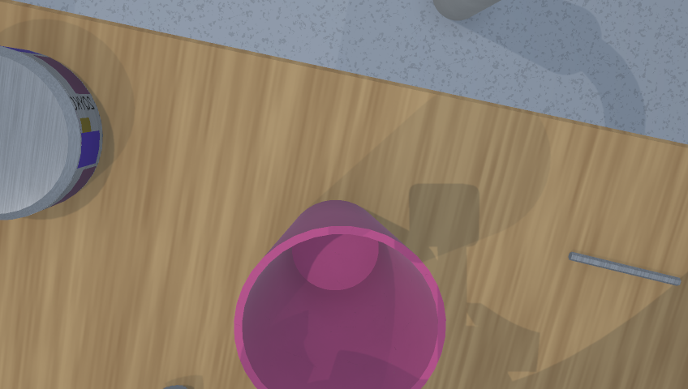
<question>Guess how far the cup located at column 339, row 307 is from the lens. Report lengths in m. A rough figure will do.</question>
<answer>0.29 m.</answer>
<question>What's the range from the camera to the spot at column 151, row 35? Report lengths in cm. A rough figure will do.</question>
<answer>29 cm.</answer>
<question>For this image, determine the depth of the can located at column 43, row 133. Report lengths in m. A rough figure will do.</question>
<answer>0.26 m.</answer>
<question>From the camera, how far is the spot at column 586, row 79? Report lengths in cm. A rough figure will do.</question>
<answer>95 cm.</answer>
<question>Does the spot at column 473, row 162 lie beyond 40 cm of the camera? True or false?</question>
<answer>False.</answer>
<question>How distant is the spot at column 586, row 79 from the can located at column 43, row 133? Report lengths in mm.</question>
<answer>911 mm.</answer>
